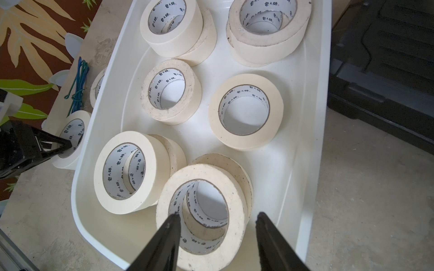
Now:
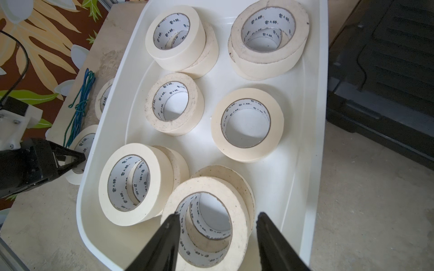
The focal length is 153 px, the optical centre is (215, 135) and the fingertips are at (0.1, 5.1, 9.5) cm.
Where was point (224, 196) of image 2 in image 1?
[221, 183]
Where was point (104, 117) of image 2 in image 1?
[98, 105]
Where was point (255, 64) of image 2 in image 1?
[254, 47]
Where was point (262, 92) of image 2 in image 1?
[262, 78]
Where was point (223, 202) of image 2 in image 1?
[220, 190]
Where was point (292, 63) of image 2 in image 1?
[293, 47]
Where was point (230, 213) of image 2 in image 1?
[227, 200]
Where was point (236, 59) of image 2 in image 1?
[234, 43]
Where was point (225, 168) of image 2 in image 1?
[223, 156]
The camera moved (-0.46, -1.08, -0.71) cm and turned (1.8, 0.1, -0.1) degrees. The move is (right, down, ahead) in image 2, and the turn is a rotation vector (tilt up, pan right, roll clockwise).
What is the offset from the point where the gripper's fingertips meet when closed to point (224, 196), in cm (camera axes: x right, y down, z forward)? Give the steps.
Match in image 1: (221, 183)
Lens distortion: small
Without the rotation = (221, 183) rotated by (-1.8, -0.1, 0.1) degrees = (221, 188)
Disparity in y = 188 - 196 = -8 px, too small to triangulate
Depth ~ 19.4 cm
Right of the camera ~ 1.1 cm
Down from the camera ~ 7.3 cm
From the fingertips = (right, down, depth) - fingertips = (1.1, 7.3, 19.4) - (0.1, 5.1, 9.5) = (1.0, 2.2, 9.9) cm
Between the fingers? no
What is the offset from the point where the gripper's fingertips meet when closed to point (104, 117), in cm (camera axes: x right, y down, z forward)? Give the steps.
Match in image 1: (98, 105)
Lens distortion: small
Without the rotation = (98, 105) rotated by (-1.8, -0.1, 0.1) degrees = (98, 110)
Disparity in y = 110 - 117 = -7 px, too small to triangulate
Depth ~ 26.2 cm
Right of the camera ~ -19.2 cm
Down from the camera ~ -2.8 cm
From the fingertips = (right, down, depth) - fingertips = (-19.2, -2.8, 26.2) - (0.1, 5.1, 9.5) = (-19.3, -7.9, 16.7) cm
Between the fingers? no
